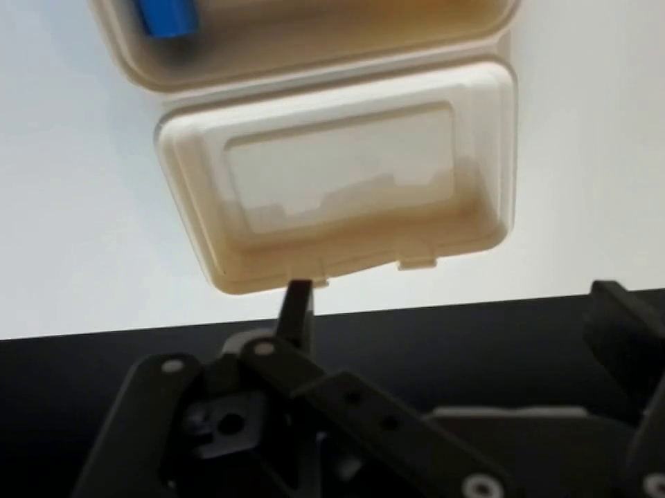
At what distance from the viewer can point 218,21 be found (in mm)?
322

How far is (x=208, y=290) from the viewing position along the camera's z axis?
16.84 inches

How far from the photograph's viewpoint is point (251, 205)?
1.260 feet

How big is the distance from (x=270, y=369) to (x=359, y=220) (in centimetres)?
29.5

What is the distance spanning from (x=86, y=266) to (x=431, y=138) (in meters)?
0.284

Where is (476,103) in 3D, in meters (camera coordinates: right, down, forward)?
(0.099, -0.101, 0.348)

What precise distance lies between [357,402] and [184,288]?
1.176ft

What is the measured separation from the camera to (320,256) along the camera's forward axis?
0.402 meters

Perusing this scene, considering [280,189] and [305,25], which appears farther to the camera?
[280,189]

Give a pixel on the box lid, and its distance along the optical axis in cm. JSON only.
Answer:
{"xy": [350, 159], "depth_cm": 37.1}

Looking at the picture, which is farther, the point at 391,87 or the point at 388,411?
the point at 391,87

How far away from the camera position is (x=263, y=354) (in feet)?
0.375

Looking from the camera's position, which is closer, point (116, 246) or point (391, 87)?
point (391, 87)

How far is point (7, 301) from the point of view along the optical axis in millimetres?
418

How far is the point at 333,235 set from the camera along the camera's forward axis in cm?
40.4

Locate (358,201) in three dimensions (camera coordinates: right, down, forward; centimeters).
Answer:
(2.0, -3.6, 38.9)

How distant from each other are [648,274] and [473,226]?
195mm

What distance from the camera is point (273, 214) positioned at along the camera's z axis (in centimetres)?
39.0
